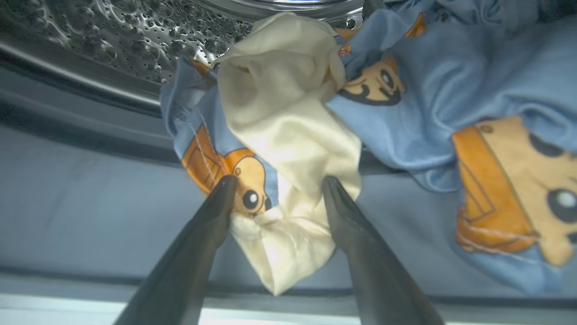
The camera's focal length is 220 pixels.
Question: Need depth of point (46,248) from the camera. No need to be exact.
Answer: About 82 mm.

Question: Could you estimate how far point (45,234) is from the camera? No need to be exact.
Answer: About 83 mm.

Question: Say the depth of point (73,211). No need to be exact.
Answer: About 91 mm.

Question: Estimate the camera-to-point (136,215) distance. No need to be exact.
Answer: About 101 mm.

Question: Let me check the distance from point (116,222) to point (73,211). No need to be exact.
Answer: About 18 mm.

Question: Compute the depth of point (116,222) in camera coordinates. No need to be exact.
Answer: About 97 mm.

